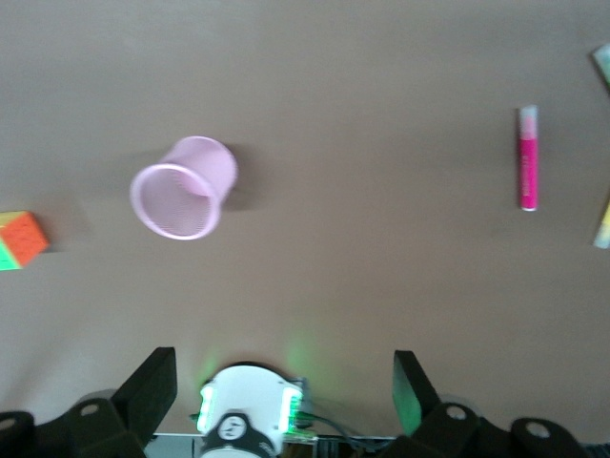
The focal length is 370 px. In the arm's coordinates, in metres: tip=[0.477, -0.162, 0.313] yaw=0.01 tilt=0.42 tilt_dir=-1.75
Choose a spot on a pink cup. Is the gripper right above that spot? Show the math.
Pink cup: pixel (178, 195)
Spot straight below the gripper: (320, 154)
Offset right in the picture ~ -0.177 m
Offset up in the picture ~ -0.045 m
Picture right, in the arm's axes = (cos(yaw), sin(yaw)) = (cos(0.01), sin(0.01)) = (1.000, 0.010)
Picture up, in the arm's axes = (-sin(yaw), cos(yaw)) = (-0.010, 1.000)
Move = offset right * picture right + offset up * picture up = -0.177 * (1.000, 0.010) + (-0.045) * (-0.010, 1.000) = (-0.177, -0.047) m
Target = tip + move = (0.477, -0.162) + (-0.177, -0.047) = (0.300, -0.209) m
Distance to move = sqrt((-0.177)**2 + (-0.047)**2) = 0.183 m
Lined up (within 0.02 m)? 0.183 >= 0.02, so no
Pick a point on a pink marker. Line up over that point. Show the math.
Pink marker: pixel (528, 114)
Spot straight below the gripper: (320, 154)
Offset right in the picture ~ 0.229 m
Offset up in the picture ~ 0.048 m
Picture right, in the arm's axes = (cos(yaw), sin(yaw)) = (cos(0.01), sin(0.01)) = (1.000, 0.010)
Picture up, in the arm's axes = (-sin(yaw), cos(yaw)) = (-0.010, 1.000)
Move = offset right * picture right + offset up * picture up = 0.229 * (1.000, 0.010) + 0.048 * (-0.010, 1.000) = (0.229, 0.050) m
Target = tip + move = (0.477, -0.162) + (0.229, 0.050) = (0.706, -0.112) m
Distance to move = sqrt(0.229**2 + 0.050**2) = 0.234 m
Lined up before moving (within 0.02 m)? 0.234 >= 0.02, so no
